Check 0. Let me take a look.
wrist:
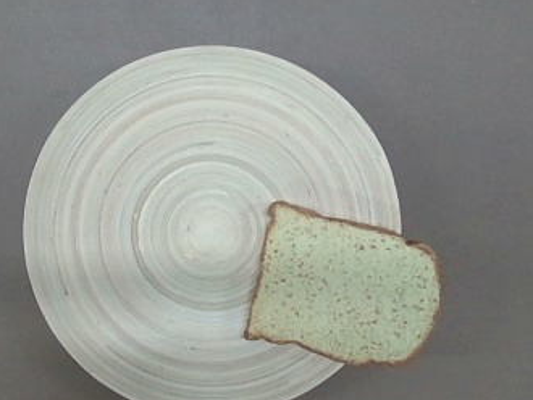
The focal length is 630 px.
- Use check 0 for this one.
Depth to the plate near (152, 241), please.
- 520 mm.
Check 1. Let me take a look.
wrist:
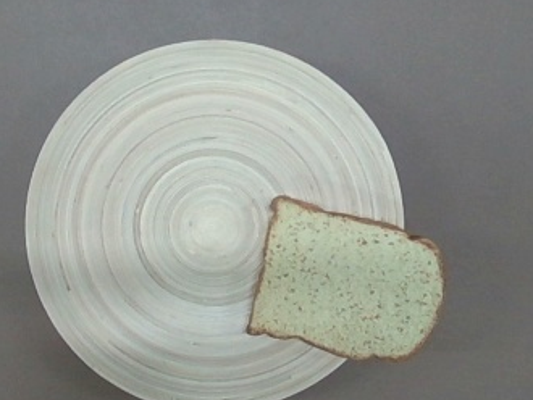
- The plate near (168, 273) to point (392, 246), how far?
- 183 mm.
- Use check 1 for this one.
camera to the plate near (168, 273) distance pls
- 523 mm.
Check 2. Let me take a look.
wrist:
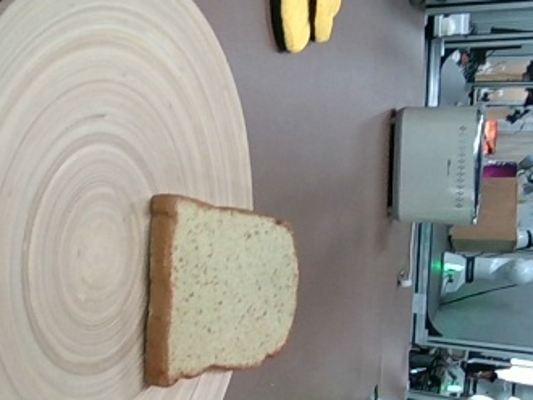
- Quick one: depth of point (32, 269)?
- 284 mm.
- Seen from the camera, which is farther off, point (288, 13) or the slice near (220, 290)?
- Point (288, 13).
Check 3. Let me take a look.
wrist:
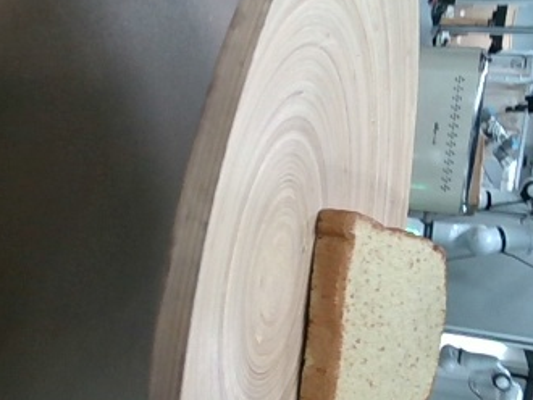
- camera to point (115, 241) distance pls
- 265 mm.
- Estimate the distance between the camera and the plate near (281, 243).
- 259 mm.
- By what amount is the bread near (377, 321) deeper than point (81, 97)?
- 91 mm.
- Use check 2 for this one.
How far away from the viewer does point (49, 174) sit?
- 291 mm.
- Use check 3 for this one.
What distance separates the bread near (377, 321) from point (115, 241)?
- 139 mm.
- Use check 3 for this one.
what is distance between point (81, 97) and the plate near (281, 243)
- 98 mm.
